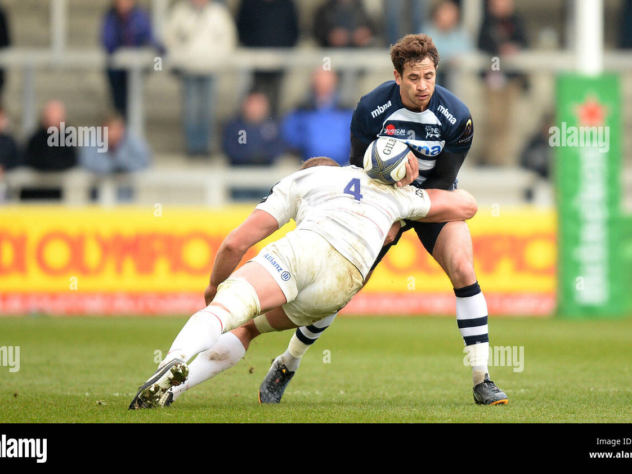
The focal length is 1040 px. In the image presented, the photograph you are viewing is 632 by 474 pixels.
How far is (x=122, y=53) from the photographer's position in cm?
1601

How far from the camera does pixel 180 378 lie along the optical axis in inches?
214

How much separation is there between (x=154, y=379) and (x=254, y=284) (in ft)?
2.49

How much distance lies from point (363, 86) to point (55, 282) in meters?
5.45

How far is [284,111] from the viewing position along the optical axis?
16.2m

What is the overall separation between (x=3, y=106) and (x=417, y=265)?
23.4ft

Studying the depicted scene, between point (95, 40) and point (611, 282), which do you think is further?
point (95, 40)

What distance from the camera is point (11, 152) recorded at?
15073 millimetres

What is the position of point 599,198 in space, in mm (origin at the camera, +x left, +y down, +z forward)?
(-3768, -512, 13748)

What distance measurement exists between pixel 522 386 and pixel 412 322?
5953 mm

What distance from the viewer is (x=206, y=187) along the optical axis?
15.4 meters

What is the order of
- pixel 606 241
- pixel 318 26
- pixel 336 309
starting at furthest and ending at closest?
pixel 318 26 > pixel 606 241 > pixel 336 309

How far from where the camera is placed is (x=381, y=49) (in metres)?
16.9

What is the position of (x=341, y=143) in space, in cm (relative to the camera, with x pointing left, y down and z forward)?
(-37, -133, 1468)

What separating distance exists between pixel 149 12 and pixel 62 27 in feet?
7.65

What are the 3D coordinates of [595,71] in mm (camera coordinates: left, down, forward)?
(-3844, -2270, 14224)

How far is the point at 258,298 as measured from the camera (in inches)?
225

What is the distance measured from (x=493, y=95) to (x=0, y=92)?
755cm

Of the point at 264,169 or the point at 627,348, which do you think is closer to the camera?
the point at 627,348

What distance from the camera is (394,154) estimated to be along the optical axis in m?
6.06

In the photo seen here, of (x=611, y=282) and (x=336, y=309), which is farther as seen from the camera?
(x=611, y=282)

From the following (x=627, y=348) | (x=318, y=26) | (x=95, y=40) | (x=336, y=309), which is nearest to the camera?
(x=336, y=309)
